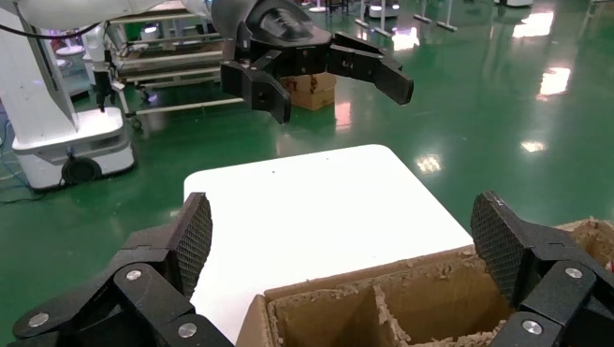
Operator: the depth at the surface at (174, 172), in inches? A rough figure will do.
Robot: 96 in
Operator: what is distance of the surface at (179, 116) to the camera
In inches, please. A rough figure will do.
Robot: 122 in
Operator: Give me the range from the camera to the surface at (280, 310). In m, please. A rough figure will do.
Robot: 0.39 m
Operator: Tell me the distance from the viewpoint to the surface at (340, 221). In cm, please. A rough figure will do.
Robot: 93 cm
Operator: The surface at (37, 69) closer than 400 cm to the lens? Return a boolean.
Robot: true
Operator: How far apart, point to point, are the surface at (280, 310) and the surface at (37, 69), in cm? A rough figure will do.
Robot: 219 cm
